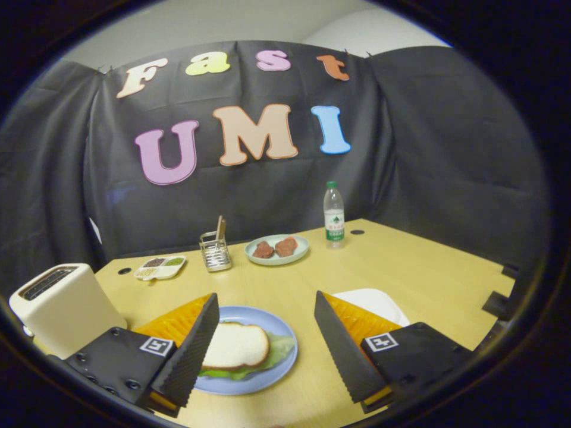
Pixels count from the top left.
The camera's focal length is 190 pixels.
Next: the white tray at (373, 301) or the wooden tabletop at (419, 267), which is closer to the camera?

white tray

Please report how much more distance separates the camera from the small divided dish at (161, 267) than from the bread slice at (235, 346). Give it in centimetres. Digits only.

32.3

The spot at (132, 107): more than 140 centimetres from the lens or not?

No

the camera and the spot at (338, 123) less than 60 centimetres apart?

No

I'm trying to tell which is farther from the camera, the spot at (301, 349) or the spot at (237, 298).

spot at (237, 298)

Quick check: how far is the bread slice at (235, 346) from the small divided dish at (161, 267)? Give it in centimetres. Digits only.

46.1

